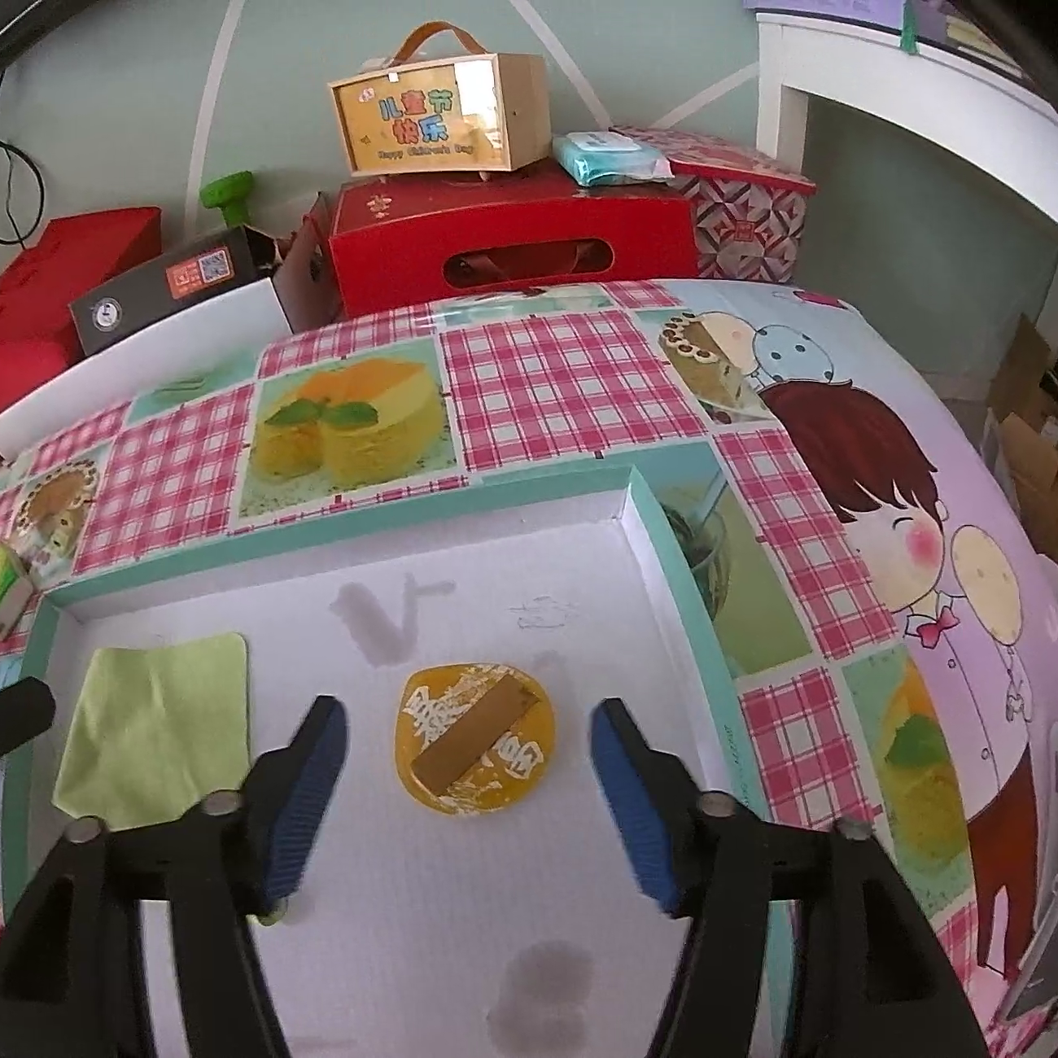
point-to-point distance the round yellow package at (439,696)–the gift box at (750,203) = 22.1 in
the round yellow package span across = 1.9 in
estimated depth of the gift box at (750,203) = 13.8 in
